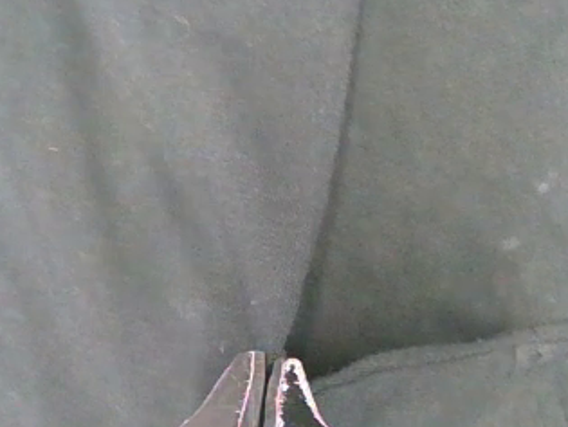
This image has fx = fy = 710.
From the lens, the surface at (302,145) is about twenty centimetres away.
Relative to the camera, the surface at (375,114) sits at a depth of twenty centimetres.
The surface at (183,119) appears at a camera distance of twenty centimetres.
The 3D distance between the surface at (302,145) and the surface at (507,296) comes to eight centimetres.
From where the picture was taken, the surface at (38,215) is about twenty centimetres away.
